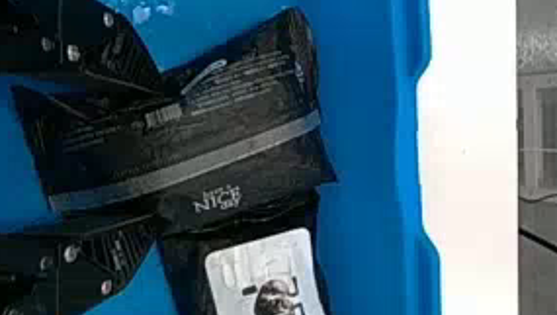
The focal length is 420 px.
[request] how far away is the white label from the camera in this shot
Report lengths in centimetres. Round it. Reply in plain English. If something is missing from the image, reply unknown.
[reply] Looks like 20 centimeters.
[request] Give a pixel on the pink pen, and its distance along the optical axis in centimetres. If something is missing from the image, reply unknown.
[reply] unknown
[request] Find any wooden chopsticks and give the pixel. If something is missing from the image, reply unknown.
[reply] unknown
[request] Can the camera see the black packet right now? (yes/no)
[reply] yes
[request] How long would a straight line from the point at (405, 233) to the point at (165, 57) be (centimetres)? Round it. Reply in plain English.
[reply] It's about 14 centimeters.
